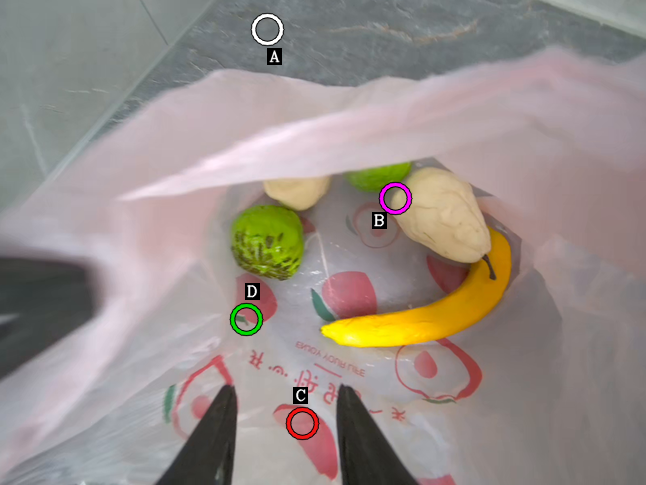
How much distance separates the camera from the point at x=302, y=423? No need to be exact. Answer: 0.22 m
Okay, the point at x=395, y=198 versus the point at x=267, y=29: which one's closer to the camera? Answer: the point at x=395, y=198
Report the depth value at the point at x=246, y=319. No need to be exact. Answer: 0.27 m
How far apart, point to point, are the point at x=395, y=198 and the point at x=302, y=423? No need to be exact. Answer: 0.20 m
